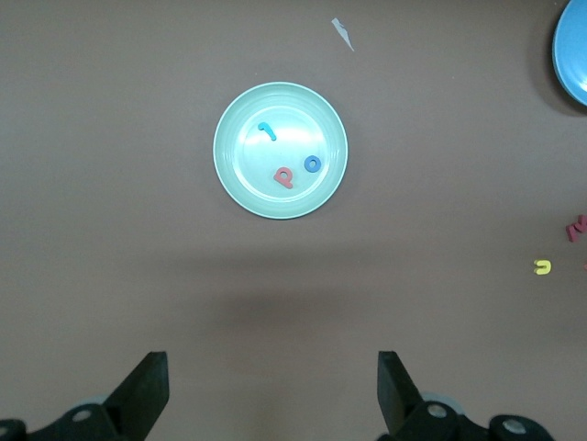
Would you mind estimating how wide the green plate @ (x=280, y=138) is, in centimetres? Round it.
Approximately 20 centimetres
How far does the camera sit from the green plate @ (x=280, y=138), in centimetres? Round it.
Approximately 54 centimetres
